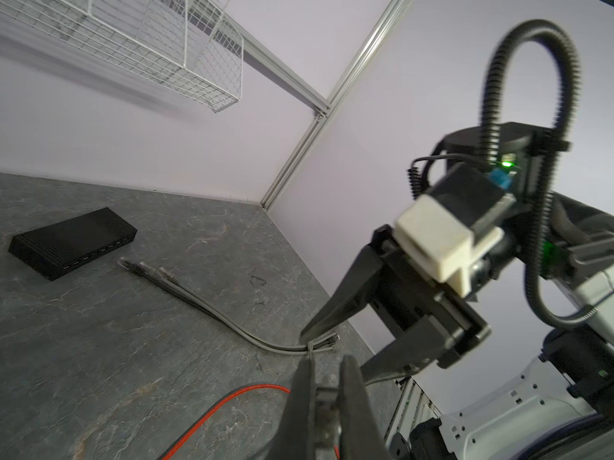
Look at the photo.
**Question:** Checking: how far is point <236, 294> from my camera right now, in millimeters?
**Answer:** 565 mm.

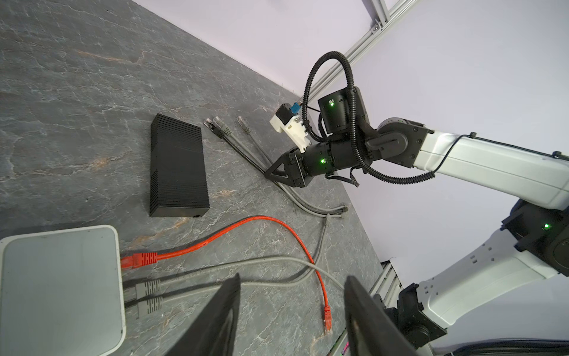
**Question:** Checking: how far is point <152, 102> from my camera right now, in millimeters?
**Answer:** 327 mm.

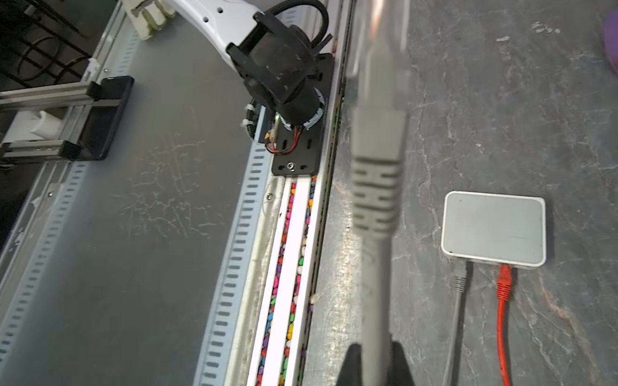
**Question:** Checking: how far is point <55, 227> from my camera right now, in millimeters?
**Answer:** 639 mm.

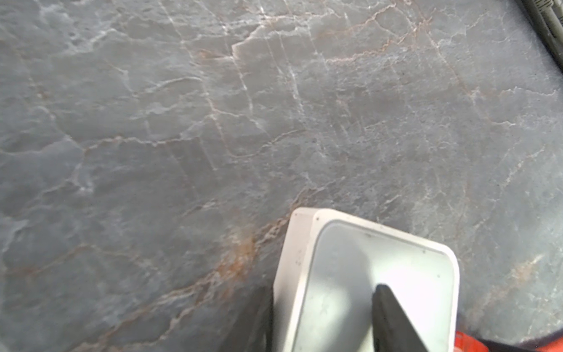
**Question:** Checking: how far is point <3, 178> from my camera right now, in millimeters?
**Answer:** 91 mm.

